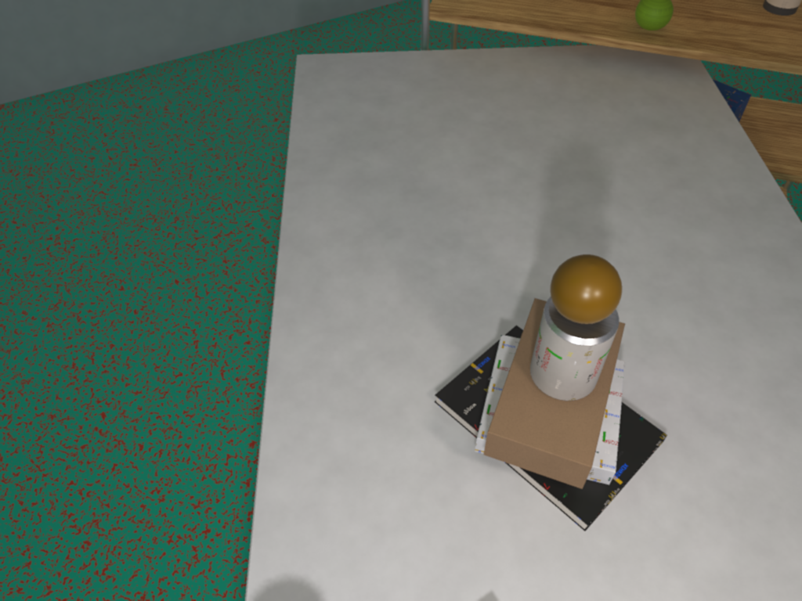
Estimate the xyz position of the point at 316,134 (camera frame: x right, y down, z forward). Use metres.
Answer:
(-0.152, -0.297, 1.212)

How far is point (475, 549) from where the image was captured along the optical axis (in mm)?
733

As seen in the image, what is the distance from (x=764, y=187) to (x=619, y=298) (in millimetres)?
649

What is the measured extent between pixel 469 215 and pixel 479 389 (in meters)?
0.336

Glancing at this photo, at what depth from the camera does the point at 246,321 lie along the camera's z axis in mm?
1795

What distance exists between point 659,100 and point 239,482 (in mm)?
1173

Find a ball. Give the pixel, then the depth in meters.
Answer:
[586,289], 0.616 meters

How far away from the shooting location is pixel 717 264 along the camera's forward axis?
1.002 m

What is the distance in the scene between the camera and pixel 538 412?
0.726 metres

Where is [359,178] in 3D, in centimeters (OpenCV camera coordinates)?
(-7.0, -20.6, 113.5)

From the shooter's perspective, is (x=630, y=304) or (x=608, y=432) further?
(x=630, y=304)

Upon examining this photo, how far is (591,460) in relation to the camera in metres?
0.689

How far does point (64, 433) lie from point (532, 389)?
1272mm

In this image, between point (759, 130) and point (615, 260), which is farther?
point (759, 130)

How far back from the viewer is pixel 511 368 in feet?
2.501

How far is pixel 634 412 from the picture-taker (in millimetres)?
821

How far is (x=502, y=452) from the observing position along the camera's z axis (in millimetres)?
731

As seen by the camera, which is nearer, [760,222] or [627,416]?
[627,416]
